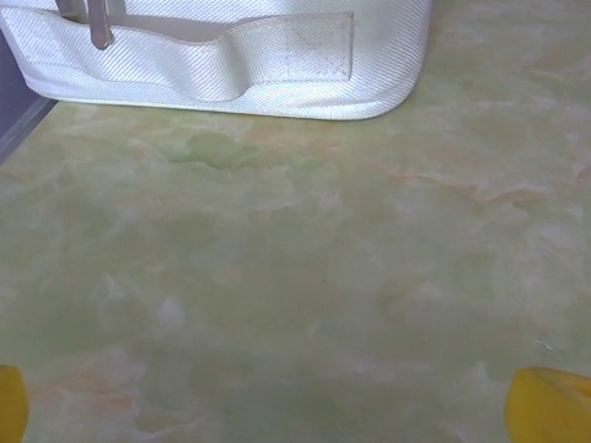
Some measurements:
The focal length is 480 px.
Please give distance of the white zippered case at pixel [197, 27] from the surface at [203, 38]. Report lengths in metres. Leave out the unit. 0.006
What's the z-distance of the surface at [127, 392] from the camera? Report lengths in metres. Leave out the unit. 0.169
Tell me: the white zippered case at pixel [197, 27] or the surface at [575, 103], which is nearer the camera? white zippered case at pixel [197, 27]
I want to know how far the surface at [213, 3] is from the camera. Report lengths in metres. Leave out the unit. 0.215
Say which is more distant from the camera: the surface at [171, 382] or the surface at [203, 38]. surface at [203, 38]
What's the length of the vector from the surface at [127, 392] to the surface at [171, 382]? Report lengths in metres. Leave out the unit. 0.016
